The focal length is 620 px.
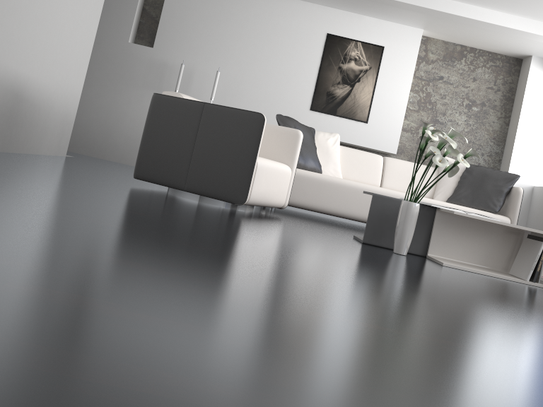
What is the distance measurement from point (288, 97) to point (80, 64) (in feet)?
8.83

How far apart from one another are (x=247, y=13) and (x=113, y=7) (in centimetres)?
167

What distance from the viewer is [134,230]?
2.16m

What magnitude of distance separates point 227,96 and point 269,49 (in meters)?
0.79

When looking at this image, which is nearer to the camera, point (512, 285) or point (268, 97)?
point (512, 285)

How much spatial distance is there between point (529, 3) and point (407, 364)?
5748 millimetres

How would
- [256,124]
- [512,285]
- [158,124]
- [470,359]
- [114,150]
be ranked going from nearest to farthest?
[470,359], [512,285], [256,124], [158,124], [114,150]

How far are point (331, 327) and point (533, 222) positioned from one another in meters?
7.02

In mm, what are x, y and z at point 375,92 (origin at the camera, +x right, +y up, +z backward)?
(1314, 1392, -7723)

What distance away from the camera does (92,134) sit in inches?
301

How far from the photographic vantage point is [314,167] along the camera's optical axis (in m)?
5.57

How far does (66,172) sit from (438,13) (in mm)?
4311

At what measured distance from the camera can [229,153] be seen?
4.04 metres

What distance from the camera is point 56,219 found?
2.01m

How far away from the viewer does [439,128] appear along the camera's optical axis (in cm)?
805

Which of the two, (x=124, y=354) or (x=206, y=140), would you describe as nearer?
(x=124, y=354)

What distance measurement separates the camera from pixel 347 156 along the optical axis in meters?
5.93

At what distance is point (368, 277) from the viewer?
7.63 feet

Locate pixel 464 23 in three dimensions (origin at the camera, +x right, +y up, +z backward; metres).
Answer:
(2.11, 1.96, -6.61)

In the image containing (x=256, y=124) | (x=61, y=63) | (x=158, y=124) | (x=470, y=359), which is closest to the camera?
(x=470, y=359)

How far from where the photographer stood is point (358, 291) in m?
1.95

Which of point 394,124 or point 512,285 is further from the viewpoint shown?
point 394,124

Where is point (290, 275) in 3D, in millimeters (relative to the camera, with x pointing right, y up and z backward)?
(59, -220, -1962)
